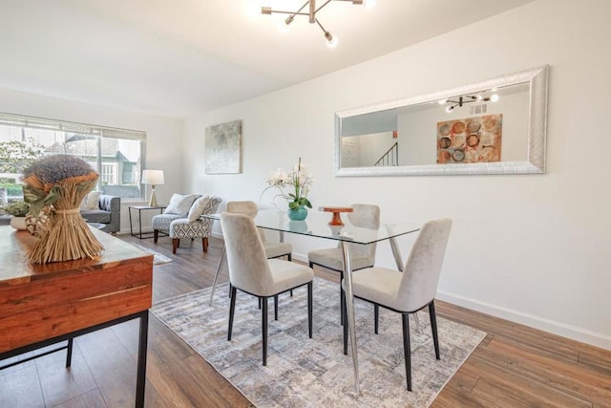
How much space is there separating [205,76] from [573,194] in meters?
3.77

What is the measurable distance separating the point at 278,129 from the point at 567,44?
10.1 feet

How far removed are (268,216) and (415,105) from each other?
1.72 metres

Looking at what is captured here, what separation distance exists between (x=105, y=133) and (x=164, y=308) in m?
4.21

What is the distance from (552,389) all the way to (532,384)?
86 mm

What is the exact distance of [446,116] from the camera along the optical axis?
2.61 m

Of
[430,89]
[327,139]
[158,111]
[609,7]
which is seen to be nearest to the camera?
[609,7]

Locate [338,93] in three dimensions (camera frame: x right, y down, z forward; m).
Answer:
(0.38, -1.27, 3.43)

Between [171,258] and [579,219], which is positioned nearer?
[579,219]

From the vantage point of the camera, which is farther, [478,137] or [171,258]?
[171,258]

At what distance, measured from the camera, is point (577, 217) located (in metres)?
2.04

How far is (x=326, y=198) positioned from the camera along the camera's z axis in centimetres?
362

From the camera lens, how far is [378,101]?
306cm

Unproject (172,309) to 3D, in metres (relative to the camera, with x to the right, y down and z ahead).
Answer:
(-1.10, 0.86, 2.45)

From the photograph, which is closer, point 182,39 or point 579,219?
point 579,219

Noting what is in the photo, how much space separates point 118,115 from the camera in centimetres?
538

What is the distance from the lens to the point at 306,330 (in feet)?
6.97

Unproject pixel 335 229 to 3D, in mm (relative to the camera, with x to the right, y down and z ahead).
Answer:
(202, 173, 2002)

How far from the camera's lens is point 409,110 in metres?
2.84

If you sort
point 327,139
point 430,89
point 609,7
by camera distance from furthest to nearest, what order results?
point 327,139
point 430,89
point 609,7

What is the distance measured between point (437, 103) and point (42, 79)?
4.77 metres

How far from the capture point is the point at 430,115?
2713mm

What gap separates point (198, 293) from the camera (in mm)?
2783
